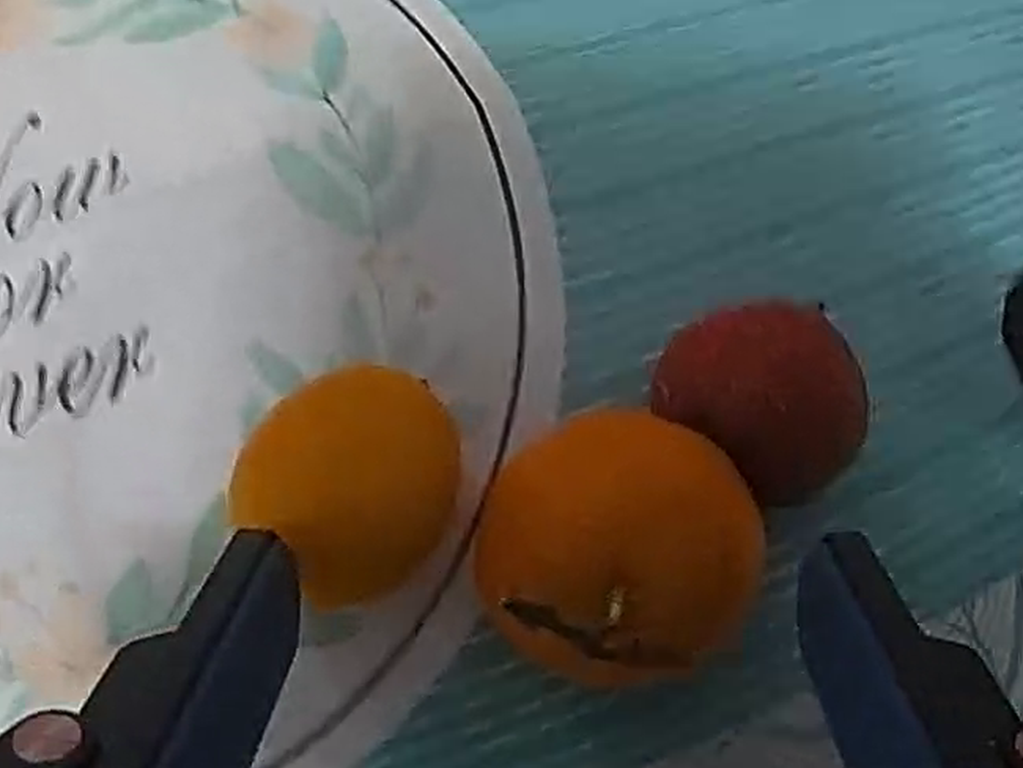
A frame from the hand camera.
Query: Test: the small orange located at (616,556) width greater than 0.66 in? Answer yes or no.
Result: Yes.
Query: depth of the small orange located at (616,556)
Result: 0.120 m.
